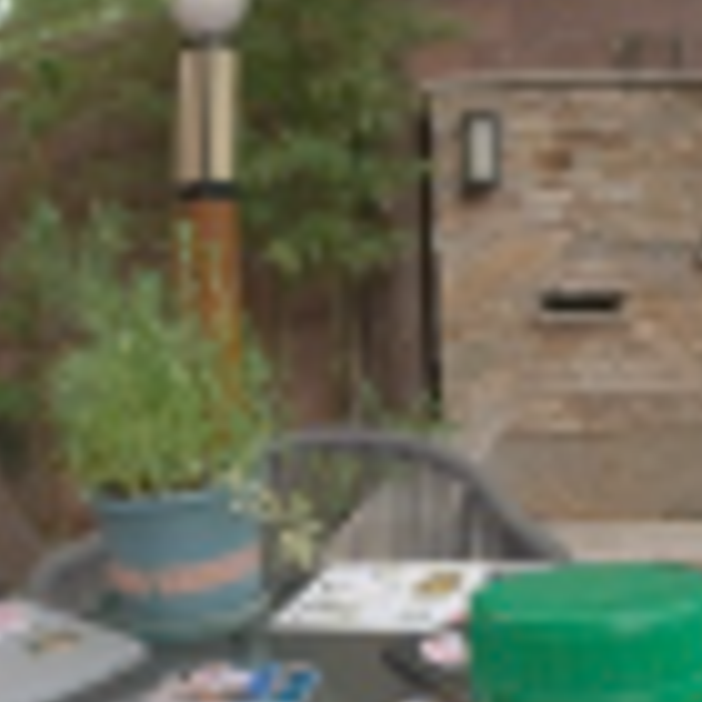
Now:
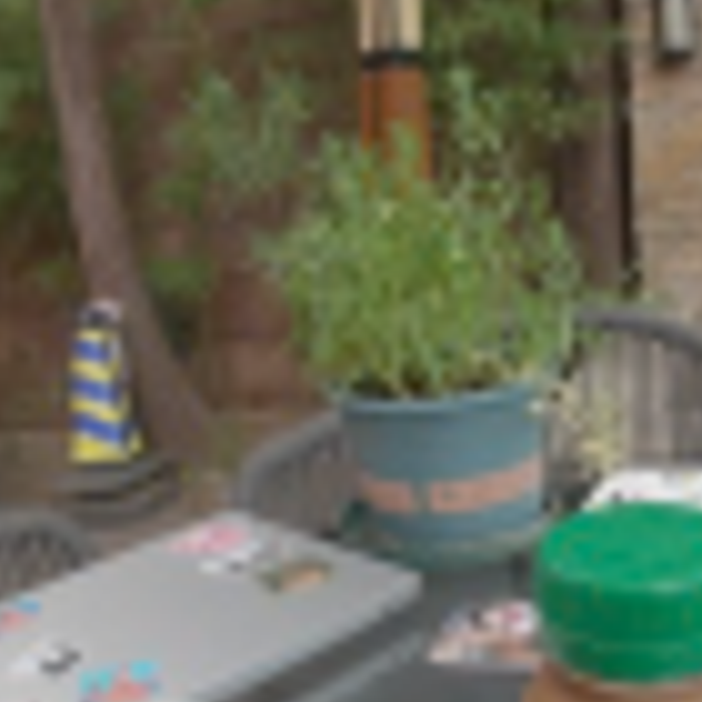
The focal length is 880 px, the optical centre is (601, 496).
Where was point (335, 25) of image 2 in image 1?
[158, 155]
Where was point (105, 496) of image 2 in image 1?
out of view
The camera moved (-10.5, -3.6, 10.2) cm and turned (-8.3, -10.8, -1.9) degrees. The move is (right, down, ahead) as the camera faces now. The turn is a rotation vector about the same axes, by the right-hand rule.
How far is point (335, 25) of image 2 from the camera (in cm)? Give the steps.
Same point in image 1: (158, 155)
Lens distortion: too large to triangulate
Depth ≈ 299.0 cm
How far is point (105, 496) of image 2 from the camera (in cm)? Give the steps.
Same point in image 1: out of view, so can't triangulate
Depth ≈ 269.8 cm
